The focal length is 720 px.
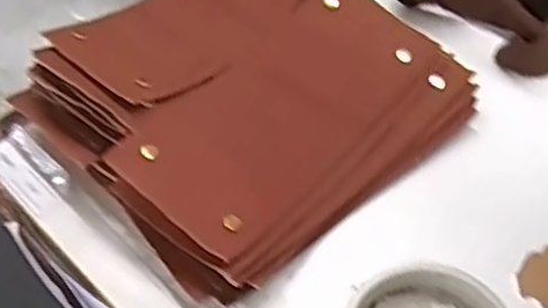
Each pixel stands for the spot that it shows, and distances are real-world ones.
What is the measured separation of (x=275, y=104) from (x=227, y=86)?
38mm

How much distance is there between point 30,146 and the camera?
0.565 meters

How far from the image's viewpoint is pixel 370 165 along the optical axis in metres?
0.518

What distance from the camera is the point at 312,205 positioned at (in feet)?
1.623

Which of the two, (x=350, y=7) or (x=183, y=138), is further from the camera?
(x=350, y=7)

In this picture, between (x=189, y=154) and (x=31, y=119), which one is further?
(x=31, y=119)

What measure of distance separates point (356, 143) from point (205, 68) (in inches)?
4.88

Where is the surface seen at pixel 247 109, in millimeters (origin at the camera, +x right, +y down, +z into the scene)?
(-19, -32, 524)

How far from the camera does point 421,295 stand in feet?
1.605

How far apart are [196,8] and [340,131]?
150mm

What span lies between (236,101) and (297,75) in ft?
0.170

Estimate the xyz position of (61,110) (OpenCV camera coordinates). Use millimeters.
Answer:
(-159, -33, 543)

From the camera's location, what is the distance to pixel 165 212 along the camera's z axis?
0.460 meters

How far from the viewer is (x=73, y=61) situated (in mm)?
526

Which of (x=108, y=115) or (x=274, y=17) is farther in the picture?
(x=274, y=17)

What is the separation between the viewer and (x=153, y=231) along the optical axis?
1.548 ft

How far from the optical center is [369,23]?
1.859ft

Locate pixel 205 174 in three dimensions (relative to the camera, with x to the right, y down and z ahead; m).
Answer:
(-0.046, 0.014, 0.489)

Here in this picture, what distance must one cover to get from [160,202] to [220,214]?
0.131 ft

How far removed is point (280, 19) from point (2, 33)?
0.268 meters

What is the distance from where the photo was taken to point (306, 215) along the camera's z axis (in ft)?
1.608
